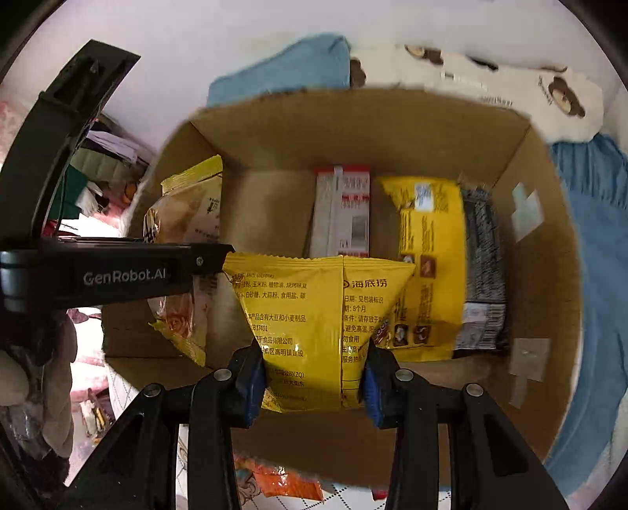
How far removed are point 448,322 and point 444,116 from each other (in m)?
0.166

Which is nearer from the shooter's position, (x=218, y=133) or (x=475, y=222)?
(x=475, y=222)

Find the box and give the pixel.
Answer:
[550,244]

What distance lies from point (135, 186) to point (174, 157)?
2.209 meters

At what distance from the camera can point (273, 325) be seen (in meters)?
0.088

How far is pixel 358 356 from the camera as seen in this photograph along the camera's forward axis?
3.29 inches

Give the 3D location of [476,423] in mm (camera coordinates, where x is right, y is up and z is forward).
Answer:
(48, -46, 47)

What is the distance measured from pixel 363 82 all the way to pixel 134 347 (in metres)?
0.902

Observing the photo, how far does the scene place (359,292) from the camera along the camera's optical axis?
0.088m

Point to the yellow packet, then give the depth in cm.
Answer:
[314,321], 8.6 cm

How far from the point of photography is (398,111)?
158mm

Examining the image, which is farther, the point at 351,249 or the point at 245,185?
the point at 245,185

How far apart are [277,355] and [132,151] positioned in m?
2.004

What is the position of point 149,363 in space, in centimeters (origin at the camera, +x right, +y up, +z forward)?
(-15.4, -9.3, 17.9)

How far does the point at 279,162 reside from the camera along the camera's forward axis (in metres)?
0.258

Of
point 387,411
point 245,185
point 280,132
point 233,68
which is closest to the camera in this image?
point 387,411

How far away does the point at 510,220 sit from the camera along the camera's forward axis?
0.170 meters

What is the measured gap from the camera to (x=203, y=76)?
0.852 m

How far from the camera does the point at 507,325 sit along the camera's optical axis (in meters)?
0.157
